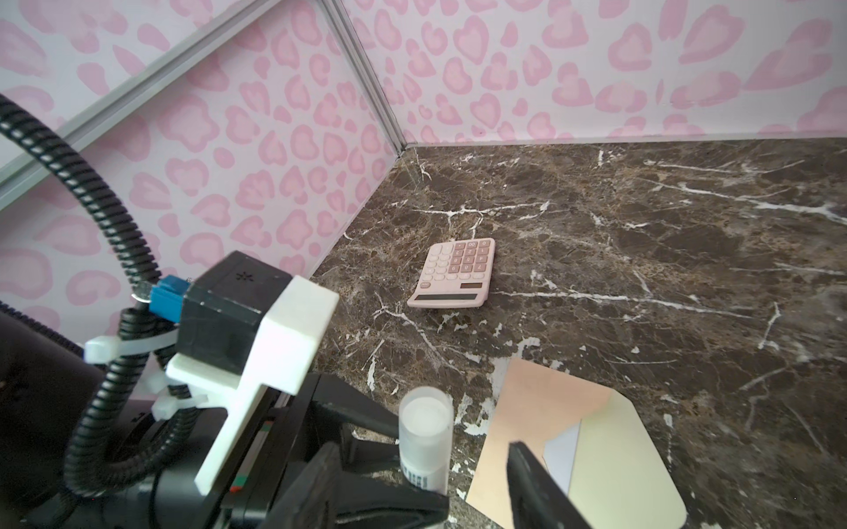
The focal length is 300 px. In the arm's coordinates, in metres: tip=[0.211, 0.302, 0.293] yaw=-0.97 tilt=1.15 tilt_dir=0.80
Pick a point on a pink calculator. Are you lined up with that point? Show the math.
Pink calculator: pixel (454, 280)
Spot straight below the gripper: (535, 480)
Error right in the picture ~ -0.063 m
Error up in the picture ~ 0.244 m
Picture right, in the arm's axes = (cos(yaw), sin(yaw)) = (cos(-0.97), sin(-0.97)) = (0.565, -0.825)
Picture up, in the arm's axes = (-sin(yaw), cos(yaw)) = (0.825, 0.565)
Move = error right * picture right + error up * picture up = -0.063 * (0.565, -0.825) + 0.244 * (0.825, 0.565) = (0.166, 0.190) m
Goal = tip + move = (0.211, 0.302) + (0.166, 0.190) = (0.377, 0.492) m
Distance to move = sqrt(0.166**2 + 0.190**2) = 0.252 m
Lined up (within 0.02 m)? 0.252 >= 0.02, so no
